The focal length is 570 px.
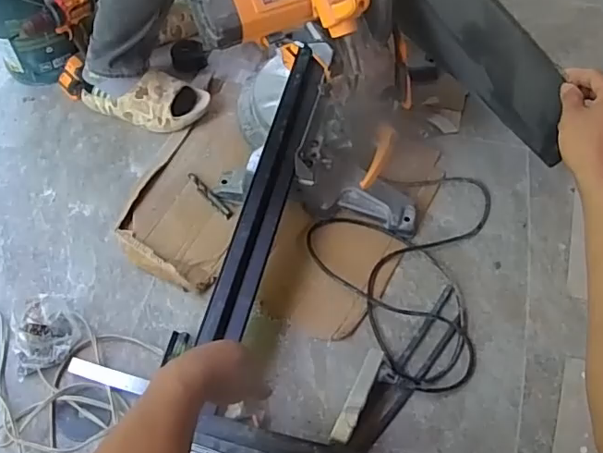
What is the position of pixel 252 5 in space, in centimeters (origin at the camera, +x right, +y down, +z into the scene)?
(-6.0, -27.6, 67.1)

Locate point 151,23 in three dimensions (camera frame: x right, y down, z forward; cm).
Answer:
(-26.0, -35.1, 92.0)

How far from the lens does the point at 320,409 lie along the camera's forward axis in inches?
29.95

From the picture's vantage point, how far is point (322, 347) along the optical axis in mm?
814

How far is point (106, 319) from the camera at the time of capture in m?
0.837

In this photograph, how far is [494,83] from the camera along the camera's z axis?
0.699m

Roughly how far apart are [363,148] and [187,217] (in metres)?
0.312

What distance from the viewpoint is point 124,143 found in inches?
41.17

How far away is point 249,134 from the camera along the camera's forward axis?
0.982m

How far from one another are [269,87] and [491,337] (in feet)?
1.877

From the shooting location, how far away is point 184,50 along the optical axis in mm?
1151

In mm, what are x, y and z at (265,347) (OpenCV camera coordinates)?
(-50, 177, 816)

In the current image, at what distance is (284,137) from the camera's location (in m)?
0.899

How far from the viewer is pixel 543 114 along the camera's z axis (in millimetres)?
591
